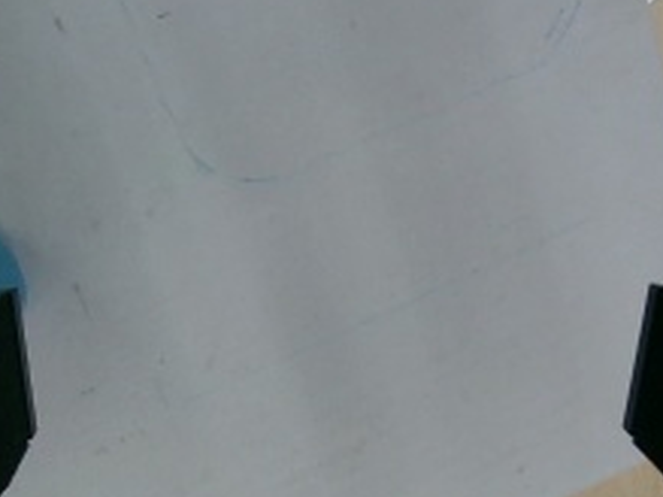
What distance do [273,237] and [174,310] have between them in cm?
5.1

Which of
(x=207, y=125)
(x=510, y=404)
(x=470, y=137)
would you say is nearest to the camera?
(x=207, y=125)

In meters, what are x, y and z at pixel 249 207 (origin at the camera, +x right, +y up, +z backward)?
(-0.034, 0.017, -0.268)

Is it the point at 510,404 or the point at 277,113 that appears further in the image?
the point at 510,404

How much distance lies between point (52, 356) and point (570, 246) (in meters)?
0.228

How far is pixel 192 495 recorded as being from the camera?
281 mm

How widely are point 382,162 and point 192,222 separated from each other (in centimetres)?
8.3

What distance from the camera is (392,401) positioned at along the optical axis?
29.6 centimetres

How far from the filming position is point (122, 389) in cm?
26.7

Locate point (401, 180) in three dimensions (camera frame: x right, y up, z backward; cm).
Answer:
(2.8, 2.8, -28.1)

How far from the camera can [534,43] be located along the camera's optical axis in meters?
0.286

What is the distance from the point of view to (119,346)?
0.868ft

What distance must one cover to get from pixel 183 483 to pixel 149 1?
0.200 metres

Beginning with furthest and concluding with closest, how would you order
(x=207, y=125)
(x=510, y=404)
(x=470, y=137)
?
(x=510, y=404) → (x=470, y=137) → (x=207, y=125)

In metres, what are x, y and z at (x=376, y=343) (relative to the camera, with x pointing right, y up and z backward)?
(0.019, -0.042, -0.290)

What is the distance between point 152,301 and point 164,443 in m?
0.063

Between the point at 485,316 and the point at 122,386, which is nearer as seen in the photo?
the point at 122,386

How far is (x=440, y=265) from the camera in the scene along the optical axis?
29.1 cm

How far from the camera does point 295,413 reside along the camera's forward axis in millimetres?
286

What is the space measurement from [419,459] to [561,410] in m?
0.070

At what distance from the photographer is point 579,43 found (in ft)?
0.952

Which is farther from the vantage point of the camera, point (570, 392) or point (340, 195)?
point (570, 392)

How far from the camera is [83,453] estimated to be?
26.7 centimetres
